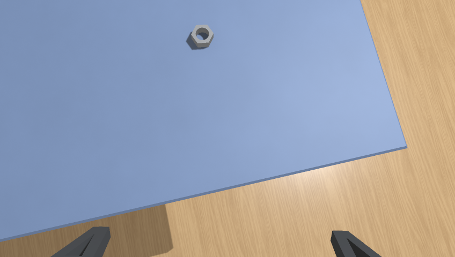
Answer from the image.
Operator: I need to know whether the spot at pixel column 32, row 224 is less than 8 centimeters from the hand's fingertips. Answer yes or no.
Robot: no
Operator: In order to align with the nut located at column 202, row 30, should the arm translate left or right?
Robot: Should be left.
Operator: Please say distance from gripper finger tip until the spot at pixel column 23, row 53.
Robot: Around 25.3 centimeters to the spot at pixel column 23, row 53.
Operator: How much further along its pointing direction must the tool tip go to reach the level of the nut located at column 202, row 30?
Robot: Close to 20.6 centimeters.
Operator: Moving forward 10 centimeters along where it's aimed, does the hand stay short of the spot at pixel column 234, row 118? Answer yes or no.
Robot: yes
